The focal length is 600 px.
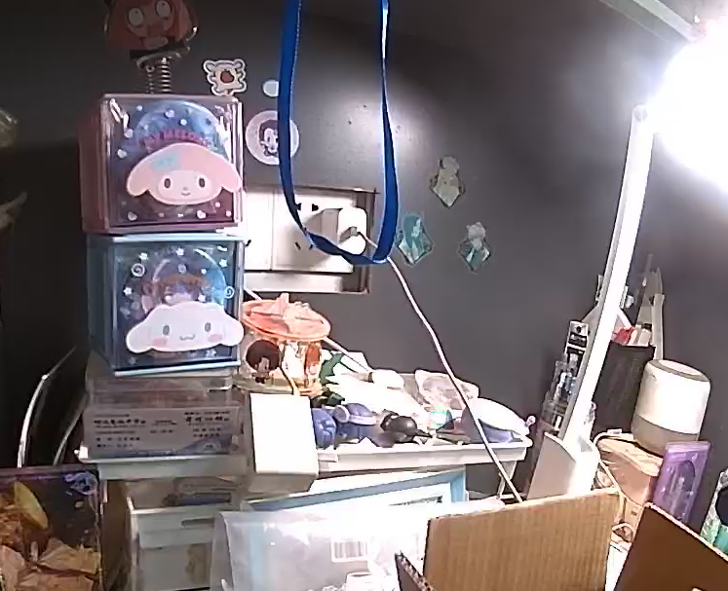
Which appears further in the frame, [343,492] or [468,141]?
[468,141]

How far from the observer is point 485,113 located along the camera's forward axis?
2.021 feet

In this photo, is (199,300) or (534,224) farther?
(534,224)

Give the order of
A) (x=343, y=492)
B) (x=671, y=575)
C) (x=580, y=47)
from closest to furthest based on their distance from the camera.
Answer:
(x=671, y=575), (x=343, y=492), (x=580, y=47)

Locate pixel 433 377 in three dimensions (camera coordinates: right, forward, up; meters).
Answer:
(0.063, 0.540, -0.072)

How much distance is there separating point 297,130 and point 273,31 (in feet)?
0.32

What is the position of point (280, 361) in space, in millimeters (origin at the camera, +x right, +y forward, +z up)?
(-59, 420, -47)

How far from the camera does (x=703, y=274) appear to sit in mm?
657

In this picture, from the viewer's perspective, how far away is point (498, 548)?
0.29 metres

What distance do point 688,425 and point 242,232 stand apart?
53.7cm

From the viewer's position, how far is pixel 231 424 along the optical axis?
35.9cm

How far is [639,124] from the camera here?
0.49 m

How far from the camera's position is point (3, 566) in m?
0.29

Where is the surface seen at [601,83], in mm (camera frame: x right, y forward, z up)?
(261, 579, 235)

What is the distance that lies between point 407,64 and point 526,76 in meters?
0.15

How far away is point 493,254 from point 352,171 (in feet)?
0.61

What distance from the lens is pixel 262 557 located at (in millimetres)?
330

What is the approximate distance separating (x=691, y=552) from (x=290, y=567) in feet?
0.81

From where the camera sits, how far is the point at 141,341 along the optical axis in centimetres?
33.8

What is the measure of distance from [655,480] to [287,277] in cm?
44.9

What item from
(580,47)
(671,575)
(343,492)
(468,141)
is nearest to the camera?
(671,575)

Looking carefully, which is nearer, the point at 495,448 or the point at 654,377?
the point at 495,448

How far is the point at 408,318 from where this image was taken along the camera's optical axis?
607mm
